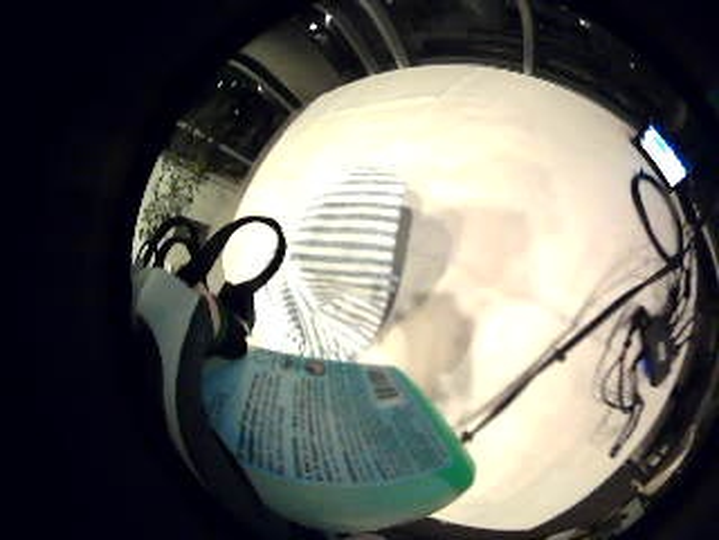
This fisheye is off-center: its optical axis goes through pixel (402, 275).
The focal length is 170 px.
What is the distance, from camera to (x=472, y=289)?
157 millimetres

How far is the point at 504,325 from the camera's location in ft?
0.46

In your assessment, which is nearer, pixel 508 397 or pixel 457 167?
pixel 508 397

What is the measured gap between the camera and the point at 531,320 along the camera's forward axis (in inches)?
5.15

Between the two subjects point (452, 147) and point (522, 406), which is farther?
point (452, 147)

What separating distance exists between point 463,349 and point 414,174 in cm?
21.6

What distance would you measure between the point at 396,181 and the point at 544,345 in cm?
20.3

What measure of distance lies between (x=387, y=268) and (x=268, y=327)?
233 mm

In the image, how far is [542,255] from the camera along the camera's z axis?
134 millimetres

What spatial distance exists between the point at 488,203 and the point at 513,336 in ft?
0.45

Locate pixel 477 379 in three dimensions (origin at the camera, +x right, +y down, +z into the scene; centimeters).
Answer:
(7.3, 10.1, 14.1)

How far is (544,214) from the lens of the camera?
13.7 cm

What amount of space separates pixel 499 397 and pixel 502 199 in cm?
20.6

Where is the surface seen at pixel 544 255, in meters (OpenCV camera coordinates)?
(0.139, -0.020, 0.133)

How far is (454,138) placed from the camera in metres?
0.19

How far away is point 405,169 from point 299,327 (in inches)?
10.08

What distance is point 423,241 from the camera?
18.4 cm

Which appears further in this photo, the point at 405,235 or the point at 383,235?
the point at 405,235

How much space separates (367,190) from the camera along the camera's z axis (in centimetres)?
13.3

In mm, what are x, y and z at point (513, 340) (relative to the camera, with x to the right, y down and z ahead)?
(104, 61, 135)

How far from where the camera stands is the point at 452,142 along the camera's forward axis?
190mm
